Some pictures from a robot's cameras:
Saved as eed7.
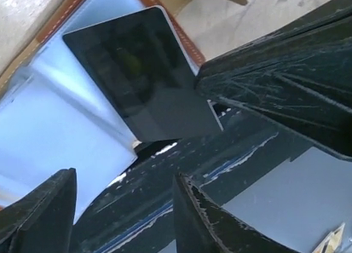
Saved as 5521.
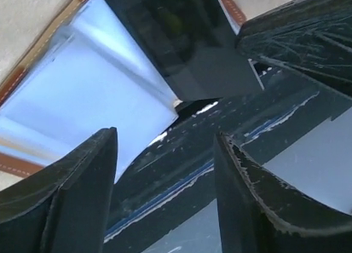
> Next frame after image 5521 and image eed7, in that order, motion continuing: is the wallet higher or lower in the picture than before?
Lower
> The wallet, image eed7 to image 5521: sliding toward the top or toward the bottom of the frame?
Toward the top
